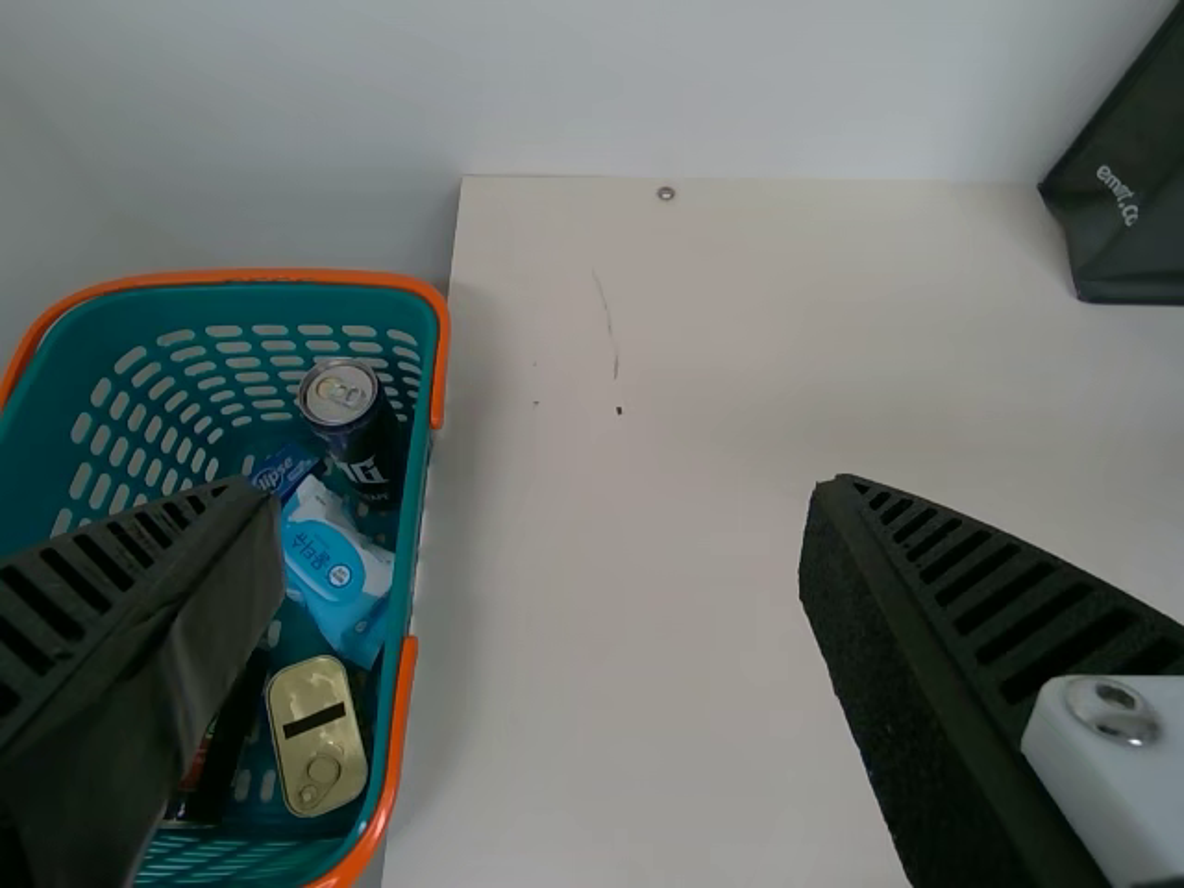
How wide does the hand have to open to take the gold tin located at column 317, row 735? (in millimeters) Close to 58 mm.
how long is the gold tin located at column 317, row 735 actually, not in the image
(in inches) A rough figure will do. 4 in.
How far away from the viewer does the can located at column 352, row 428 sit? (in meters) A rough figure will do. Estimated at 0.49 m.
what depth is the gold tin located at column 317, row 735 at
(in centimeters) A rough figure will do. 49 cm, roughly.
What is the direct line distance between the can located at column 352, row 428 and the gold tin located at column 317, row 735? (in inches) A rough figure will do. The distance is about 8 in.
